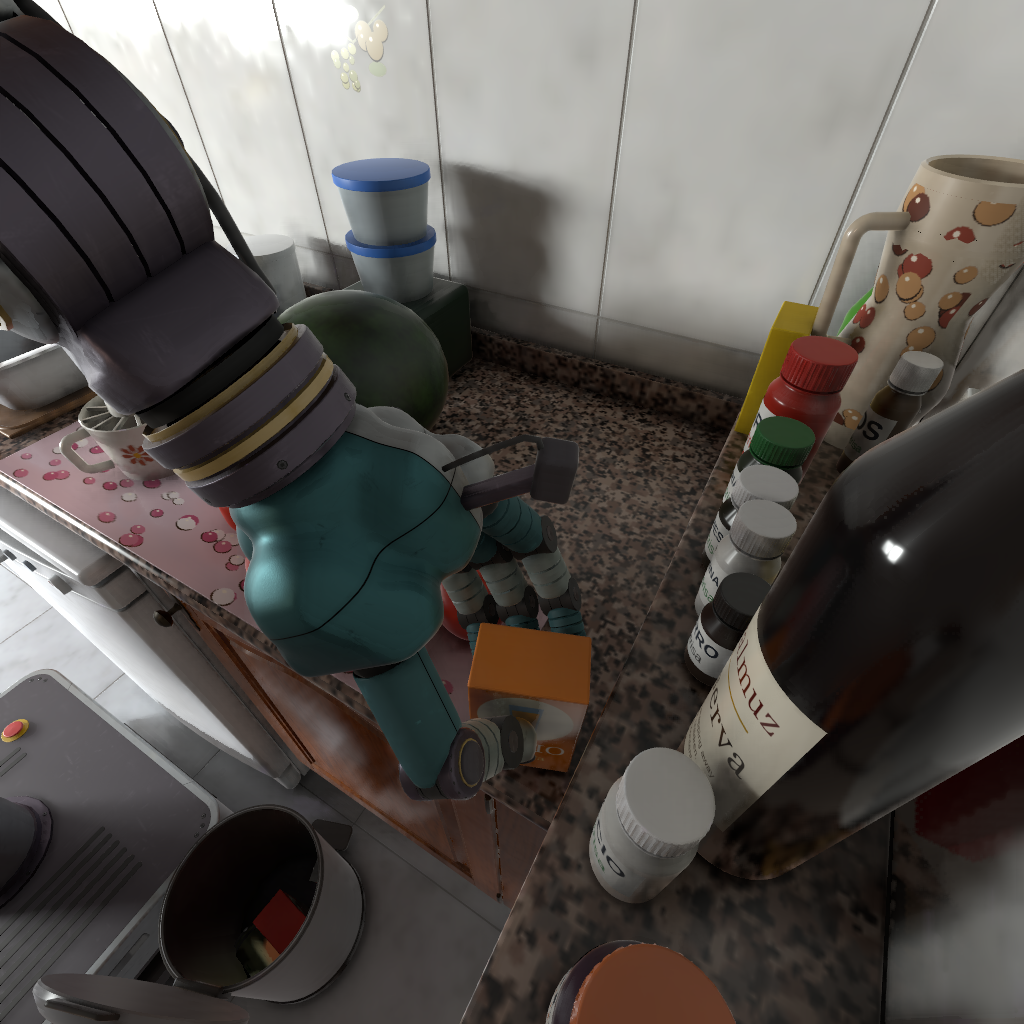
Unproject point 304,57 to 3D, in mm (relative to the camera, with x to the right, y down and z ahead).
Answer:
(-303, -663, 760)

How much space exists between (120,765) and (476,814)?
87.0 cm

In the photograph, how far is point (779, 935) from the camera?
0.880 feet

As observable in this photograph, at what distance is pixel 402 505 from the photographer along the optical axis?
0.743 ft

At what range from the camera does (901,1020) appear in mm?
237

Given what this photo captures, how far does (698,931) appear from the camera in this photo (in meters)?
0.269

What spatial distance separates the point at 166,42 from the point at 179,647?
38.97 inches

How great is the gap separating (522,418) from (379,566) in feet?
1.961

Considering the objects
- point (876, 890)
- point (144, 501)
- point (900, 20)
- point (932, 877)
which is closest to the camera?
point (932, 877)

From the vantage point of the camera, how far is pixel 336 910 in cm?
91.7

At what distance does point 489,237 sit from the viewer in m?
0.790

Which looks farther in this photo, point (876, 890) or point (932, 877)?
point (876, 890)

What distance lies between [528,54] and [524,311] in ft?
1.024

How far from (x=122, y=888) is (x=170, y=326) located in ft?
3.752

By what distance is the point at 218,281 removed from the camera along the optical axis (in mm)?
194

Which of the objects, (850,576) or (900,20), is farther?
(900,20)

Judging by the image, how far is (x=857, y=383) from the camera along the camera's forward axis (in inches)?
19.47

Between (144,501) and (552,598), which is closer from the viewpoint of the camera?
(552,598)

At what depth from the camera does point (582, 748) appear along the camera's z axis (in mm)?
451

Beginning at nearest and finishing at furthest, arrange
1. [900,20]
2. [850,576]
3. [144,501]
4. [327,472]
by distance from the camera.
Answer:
1. [850,576]
2. [327,472]
3. [900,20]
4. [144,501]

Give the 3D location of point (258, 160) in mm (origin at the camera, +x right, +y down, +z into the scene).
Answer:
(-448, -621, 920)

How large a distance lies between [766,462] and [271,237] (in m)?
0.950

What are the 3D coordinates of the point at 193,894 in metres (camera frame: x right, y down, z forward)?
(-0.547, 0.657, 0.895)
